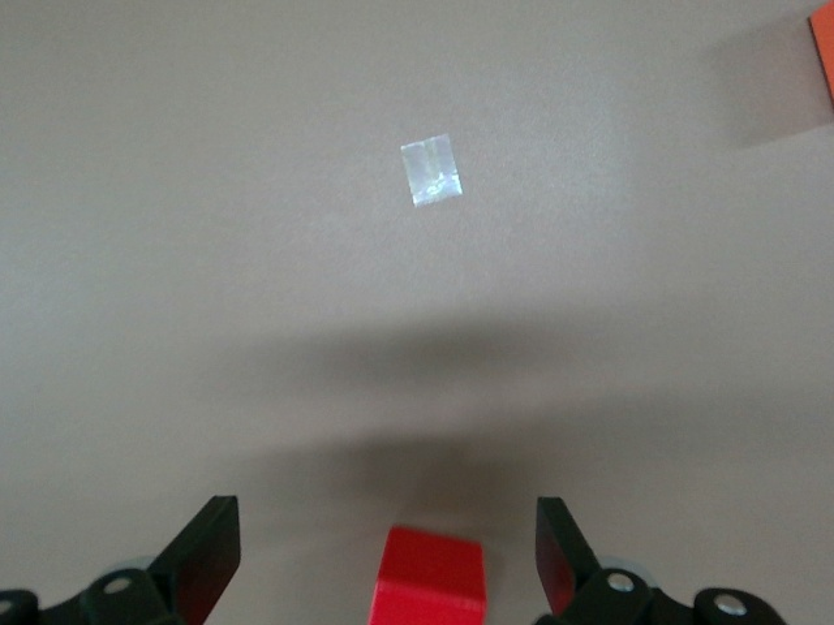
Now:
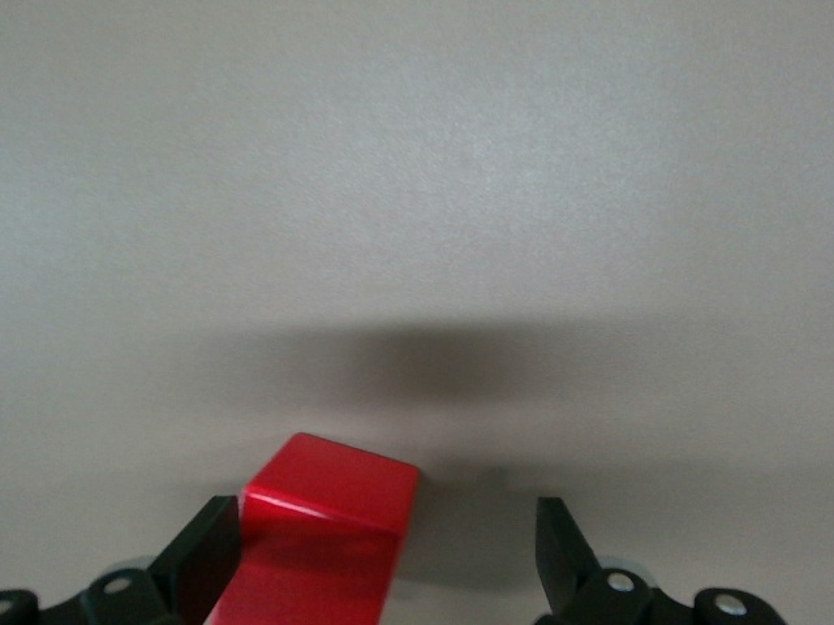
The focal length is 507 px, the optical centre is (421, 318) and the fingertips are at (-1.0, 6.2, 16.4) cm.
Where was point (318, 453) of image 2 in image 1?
[413, 544]
